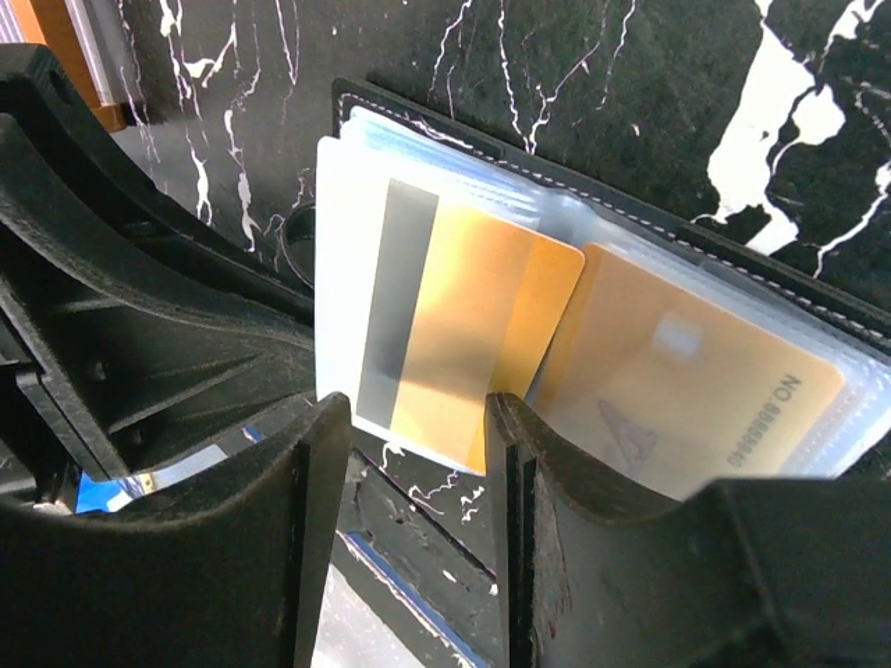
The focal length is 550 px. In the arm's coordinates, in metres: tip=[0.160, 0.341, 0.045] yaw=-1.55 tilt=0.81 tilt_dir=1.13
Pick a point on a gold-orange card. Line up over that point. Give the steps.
Gold-orange card: at (685, 395)
Spot straight below the gripper: (440, 385)
Gap right in the picture ≈ 0.061 m
Gap up in the picture ≈ 0.024 m
Picture right, in the arm's axes = (cos(yaw), sin(yaw)) = (cos(-1.55), sin(-1.55)) = (0.021, -1.000)
Picture up, in the arm's axes = (-sin(yaw), cos(yaw)) = (1.000, 0.021)
Move = gap right × picture right + gap up × picture up = 0.061 × (0.021, -1.000) + 0.024 × (1.000, 0.021) = (0.025, -0.060) m
Target = tip + move = (0.160, 0.341) + (0.025, -0.060) = (0.185, 0.281) m
Length of the move = √(0.025² + (-0.060)²) = 0.065 m
Lined up before moving (within 0.02 m)? 0.065 ≥ 0.02, so no
